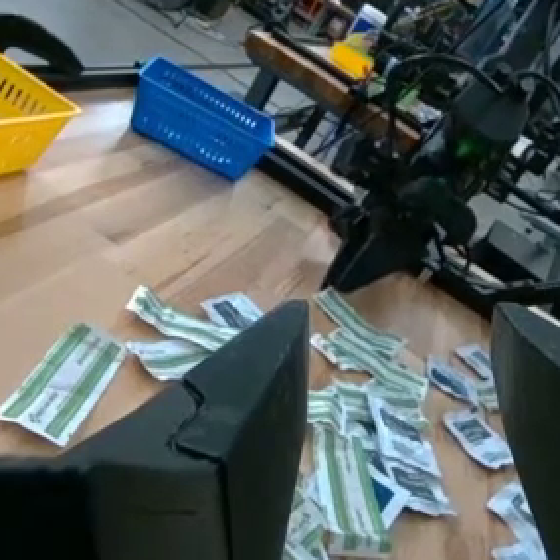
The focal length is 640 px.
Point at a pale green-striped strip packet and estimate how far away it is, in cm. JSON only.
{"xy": [50, 404], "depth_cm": 30.2}
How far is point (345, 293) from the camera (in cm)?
59.5
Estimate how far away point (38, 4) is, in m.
3.389
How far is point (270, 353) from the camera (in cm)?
8.2
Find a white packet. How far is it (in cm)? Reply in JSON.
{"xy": [481, 440], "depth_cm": 49.6}
